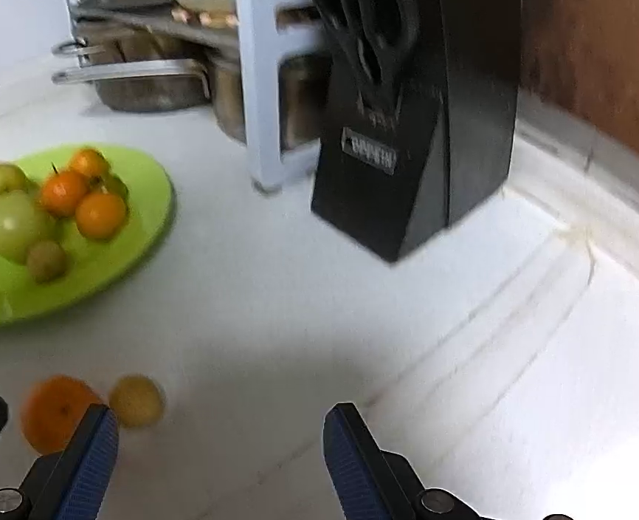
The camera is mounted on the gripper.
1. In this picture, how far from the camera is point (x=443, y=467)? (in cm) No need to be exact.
Its depth is about 20 centimeters.
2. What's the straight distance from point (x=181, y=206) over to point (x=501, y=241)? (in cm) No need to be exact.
Roughly 25 centimeters in a straight line.
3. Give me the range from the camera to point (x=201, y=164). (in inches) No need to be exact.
It's about 15 inches away.
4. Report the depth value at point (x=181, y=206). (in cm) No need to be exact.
The camera is 34 centimeters from point (x=181, y=206).
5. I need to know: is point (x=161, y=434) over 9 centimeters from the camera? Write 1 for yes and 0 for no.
1
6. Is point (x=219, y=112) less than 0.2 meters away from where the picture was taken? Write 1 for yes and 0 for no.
0
